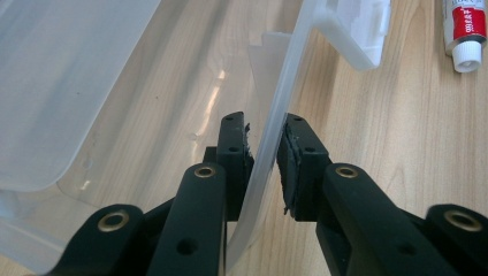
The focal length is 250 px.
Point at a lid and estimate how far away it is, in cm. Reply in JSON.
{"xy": [466, 52], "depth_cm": 16.5}
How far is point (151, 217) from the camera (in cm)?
6.8
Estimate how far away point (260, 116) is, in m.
0.190
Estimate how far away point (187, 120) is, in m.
0.200
